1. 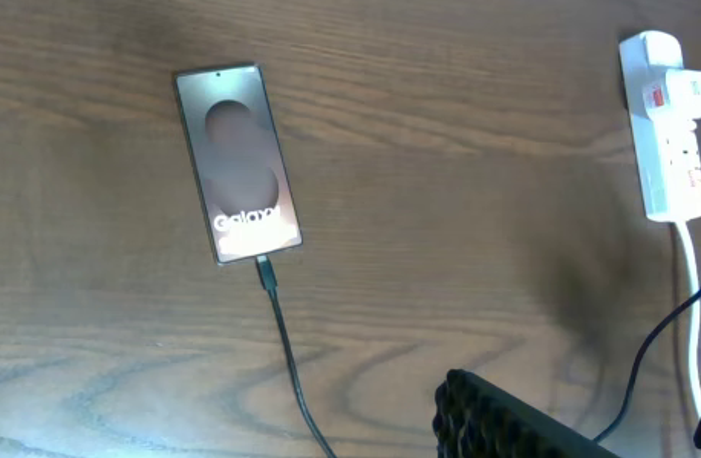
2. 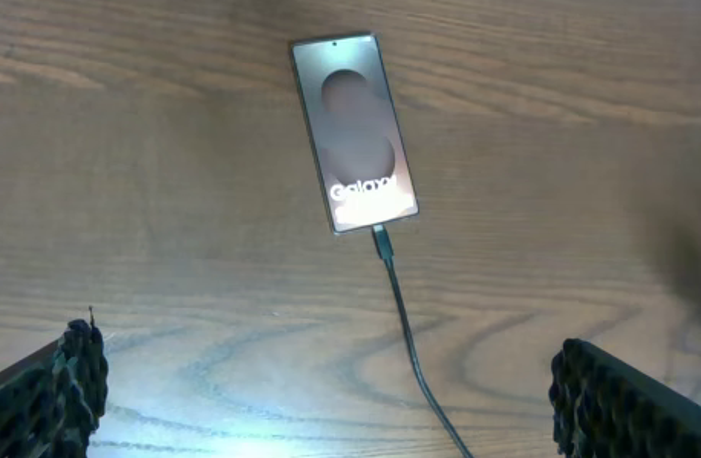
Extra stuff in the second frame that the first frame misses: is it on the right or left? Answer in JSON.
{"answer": "left"}
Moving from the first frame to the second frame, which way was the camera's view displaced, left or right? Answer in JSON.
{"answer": "left"}
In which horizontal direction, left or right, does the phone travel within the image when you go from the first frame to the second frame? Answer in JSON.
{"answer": "right"}
